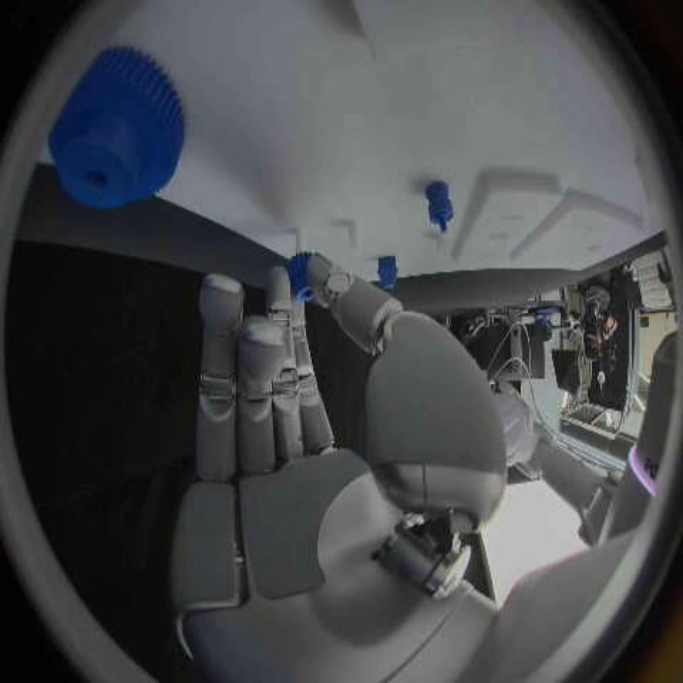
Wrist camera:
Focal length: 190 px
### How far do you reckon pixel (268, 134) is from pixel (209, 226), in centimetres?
Somewhere around 8.8 cm.

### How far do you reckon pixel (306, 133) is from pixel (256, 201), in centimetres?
Somewhere around 5.2 cm.

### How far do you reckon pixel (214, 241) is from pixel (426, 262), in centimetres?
Somewhere around 21.9 cm.

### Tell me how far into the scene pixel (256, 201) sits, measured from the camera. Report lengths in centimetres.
Maybe 9.8 cm.

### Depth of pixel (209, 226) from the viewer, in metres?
About 0.116 m from the camera.

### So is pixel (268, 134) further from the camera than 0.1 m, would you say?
nope

